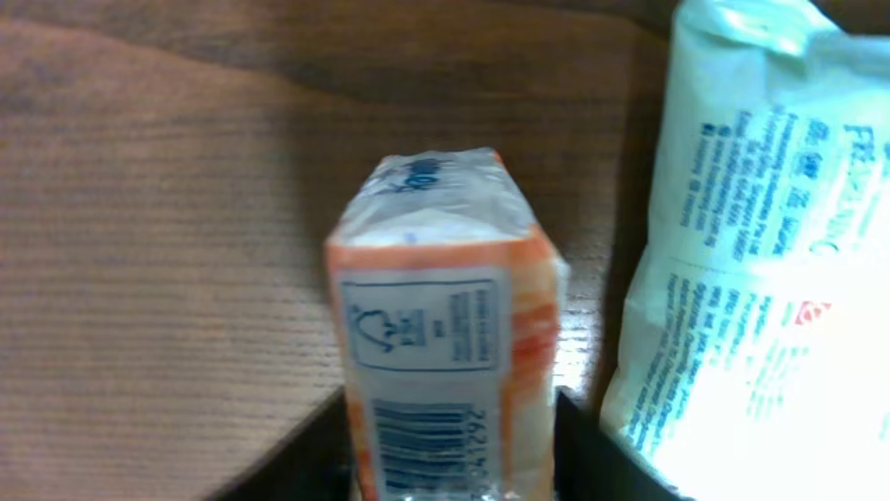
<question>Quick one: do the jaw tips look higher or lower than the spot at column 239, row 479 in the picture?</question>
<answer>higher</answer>
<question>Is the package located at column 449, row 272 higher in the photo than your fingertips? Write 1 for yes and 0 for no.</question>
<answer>1</answer>
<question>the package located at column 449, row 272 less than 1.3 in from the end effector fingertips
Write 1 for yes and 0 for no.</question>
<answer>0</answer>
